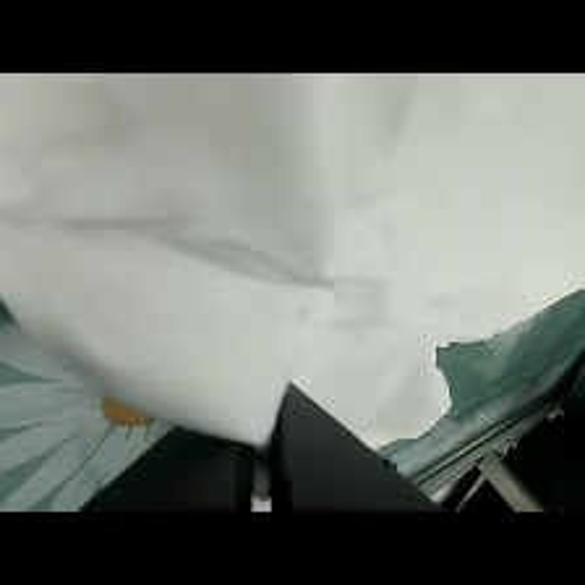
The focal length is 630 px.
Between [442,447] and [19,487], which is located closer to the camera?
[19,487]

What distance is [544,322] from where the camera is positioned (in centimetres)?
47.4

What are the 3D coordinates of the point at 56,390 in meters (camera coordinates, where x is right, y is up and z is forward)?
(-0.058, -0.023, 0.167)

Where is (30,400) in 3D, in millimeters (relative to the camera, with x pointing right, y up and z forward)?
(-63, -26, 163)

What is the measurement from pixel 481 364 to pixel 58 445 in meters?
0.320

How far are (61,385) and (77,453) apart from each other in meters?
0.032

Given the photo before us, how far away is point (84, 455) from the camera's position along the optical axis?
192mm

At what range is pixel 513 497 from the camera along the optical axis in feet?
1.810

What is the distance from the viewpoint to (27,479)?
18.1cm

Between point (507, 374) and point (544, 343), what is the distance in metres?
0.048

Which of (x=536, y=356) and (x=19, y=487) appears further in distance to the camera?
(x=536, y=356)

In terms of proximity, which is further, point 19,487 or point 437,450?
point 437,450

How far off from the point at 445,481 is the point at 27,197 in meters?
0.482

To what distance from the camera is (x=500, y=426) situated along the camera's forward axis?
0.574 meters

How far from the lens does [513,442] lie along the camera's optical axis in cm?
60.3

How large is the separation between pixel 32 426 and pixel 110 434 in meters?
0.029

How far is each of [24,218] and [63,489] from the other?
0.316 ft

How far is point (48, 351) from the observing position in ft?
0.513

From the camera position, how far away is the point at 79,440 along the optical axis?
7.30 inches

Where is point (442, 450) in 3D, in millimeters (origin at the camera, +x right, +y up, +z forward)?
(133, -116, 492)

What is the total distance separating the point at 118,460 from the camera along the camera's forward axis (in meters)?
0.204
